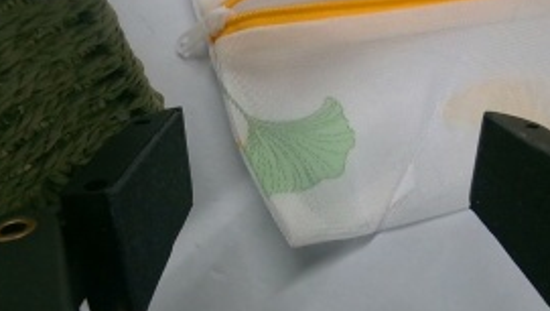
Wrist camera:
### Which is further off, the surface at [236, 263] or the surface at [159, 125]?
the surface at [236, 263]

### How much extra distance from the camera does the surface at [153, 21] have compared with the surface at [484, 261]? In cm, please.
around 4 centimetres

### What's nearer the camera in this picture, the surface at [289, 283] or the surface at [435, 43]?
the surface at [289, 283]

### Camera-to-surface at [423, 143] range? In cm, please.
around 15 centimetres

